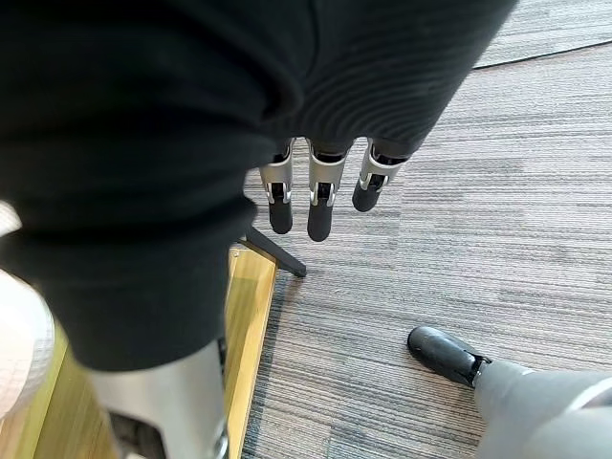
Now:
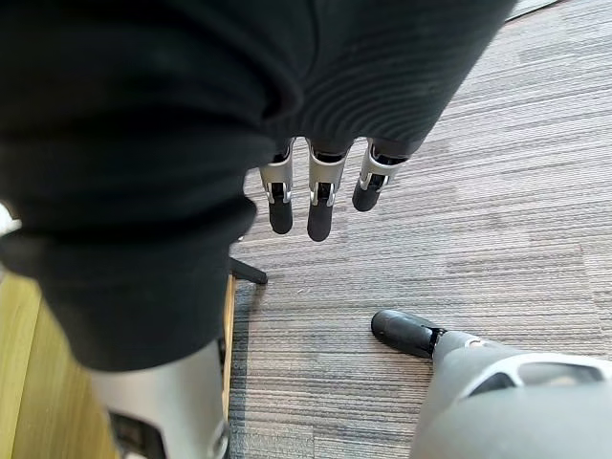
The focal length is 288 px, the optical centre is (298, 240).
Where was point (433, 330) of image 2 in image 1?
[476, 357]
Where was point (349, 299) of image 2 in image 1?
[388, 308]
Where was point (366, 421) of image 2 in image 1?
[387, 433]
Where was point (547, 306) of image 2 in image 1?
[601, 354]
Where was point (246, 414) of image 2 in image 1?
[265, 401]
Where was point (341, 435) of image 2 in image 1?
[359, 442]
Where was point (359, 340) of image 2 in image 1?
[391, 352]
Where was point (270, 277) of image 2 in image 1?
[309, 271]
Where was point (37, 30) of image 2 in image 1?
on the gripper
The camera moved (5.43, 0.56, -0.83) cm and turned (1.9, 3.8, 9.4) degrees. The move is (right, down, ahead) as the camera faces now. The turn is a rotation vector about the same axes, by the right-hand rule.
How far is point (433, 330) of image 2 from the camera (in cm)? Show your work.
Same point in image 1: (476, 357)
Lens distortion: small
Without the rotation = (476, 357) rotated by (-1.9, -3.8, -9.4) degrees = (469, 335)
Parallax in x = 469 - 433 = 36 px
Pixels from centre = 469 - 298 = 171 px
Depth = (focal length * move right - pixels from centre * move ahead) / parallax = (288 * 5.43 - 171 * (-0.83)) / 36 = (1563.84 - (-141.93)) / 36 = 1705.77 / 36 = 47.4 cm
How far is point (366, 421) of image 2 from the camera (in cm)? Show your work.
Same point in image 1: (387, 433)
Lens distortion: small
Without the rotation = (387, 433) rotated by (-1.9, -3.8, -9.4) degrees = (399, 427)
Parallax in x = 399 - 366 = 33 px
Pixels from centre = 399 - 298 = 101 px
Depth = (focal length * move right - pixels from centre * move ahead) / parallax = (288 * 5.43 - 101 * (-0.83)) / 33 = (1563.84 - (-83.83)) / 33 = 1647.67 / 33 = 49.9 cm
